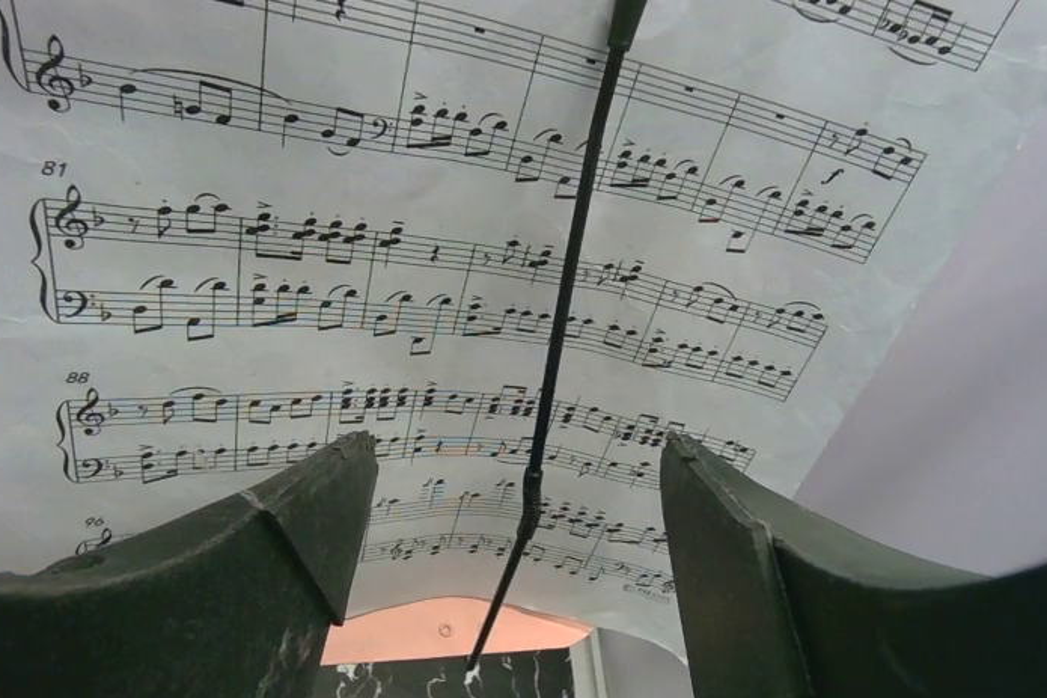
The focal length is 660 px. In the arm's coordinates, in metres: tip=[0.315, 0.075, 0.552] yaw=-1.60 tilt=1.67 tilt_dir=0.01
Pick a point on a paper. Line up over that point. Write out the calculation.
Paper: at (246, 187)
Spot straight below the gripper: (416, 624)
Error right in the image ~ -0.066 m
Error up in the image ~ 0.017 m
Image right, in the arm's axes = (cos(yaw), sin(yaw)) = (cos(-1.60), sin(-1.60)) = (-0.029, -1.000)
Image up, in the arm's axes = (-sin(yaw), cos(yaw)) = (1.000, -0.029)
Move = error right * image right + error up * image up = -0.066 * (-0.029, -1.000) + 0.017 * (1.000, -0.029) = (0.019, 0.066) m
New position = tip + move = (0.315, 0.075) + (0.019, 0.066) = (0.334, 0.141) m
Distance to move = sqrt(0.019**2 + 0.066**2) = 0.069 m
Lined up before the move (within 0.02 m)? 0.069 >= 0.02, so no
